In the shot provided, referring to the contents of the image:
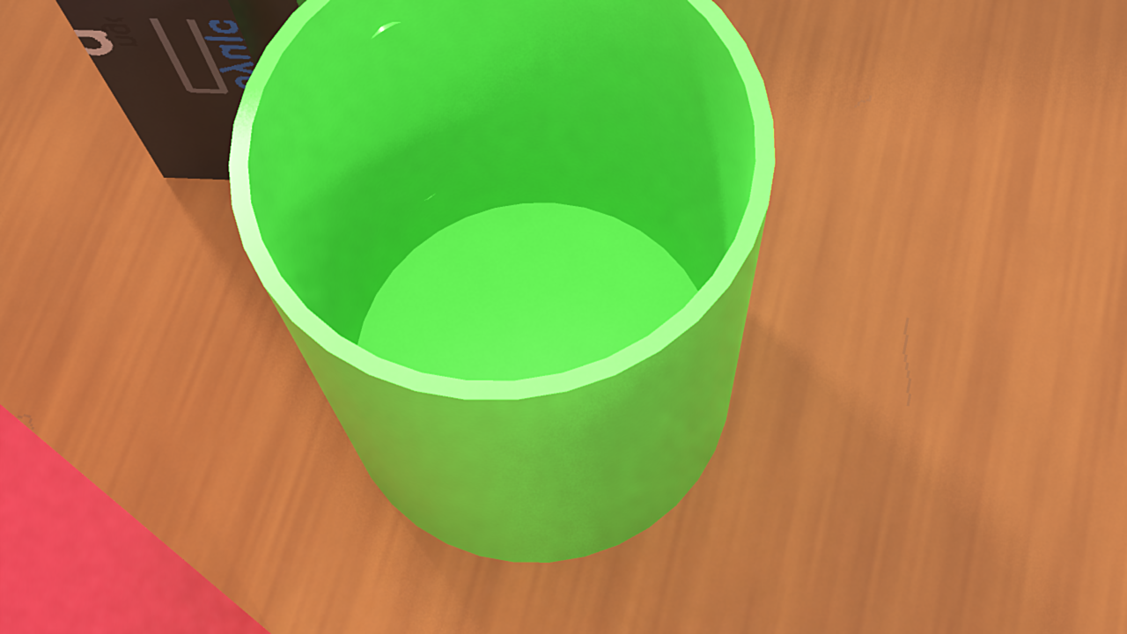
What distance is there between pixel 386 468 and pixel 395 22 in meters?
0.083

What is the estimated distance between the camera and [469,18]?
0.890ft

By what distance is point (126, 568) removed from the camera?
0.220 m

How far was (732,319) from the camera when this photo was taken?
0.243 meters

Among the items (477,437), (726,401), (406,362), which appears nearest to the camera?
(477,437)

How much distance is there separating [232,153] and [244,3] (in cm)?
6.9

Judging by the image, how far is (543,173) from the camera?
328 millimetres

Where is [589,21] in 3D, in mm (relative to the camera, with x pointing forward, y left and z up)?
(269, -5, 54)

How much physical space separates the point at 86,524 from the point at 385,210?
12.4cm

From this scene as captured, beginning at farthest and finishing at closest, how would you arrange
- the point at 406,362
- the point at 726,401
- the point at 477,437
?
1. the point at 406,362
2. the point at 726,401
3. the point at 477,437

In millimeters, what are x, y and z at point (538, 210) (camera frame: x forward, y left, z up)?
(341, 6, 25)

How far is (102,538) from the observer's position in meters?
0.210

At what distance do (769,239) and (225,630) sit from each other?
5.92 inches

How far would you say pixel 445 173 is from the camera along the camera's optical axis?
0.319m

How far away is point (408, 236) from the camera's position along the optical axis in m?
0.331

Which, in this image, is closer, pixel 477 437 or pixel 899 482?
pixel 477 437

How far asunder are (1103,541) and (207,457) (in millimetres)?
195

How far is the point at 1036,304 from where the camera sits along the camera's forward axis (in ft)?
1.086

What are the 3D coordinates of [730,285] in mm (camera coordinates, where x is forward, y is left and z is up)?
(224, -26, 5)

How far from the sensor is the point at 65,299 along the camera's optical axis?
13.42 inches

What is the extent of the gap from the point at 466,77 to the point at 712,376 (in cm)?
8.0

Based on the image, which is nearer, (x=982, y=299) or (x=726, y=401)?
(x=726, y=401)

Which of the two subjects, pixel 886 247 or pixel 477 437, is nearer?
pixel 477 437
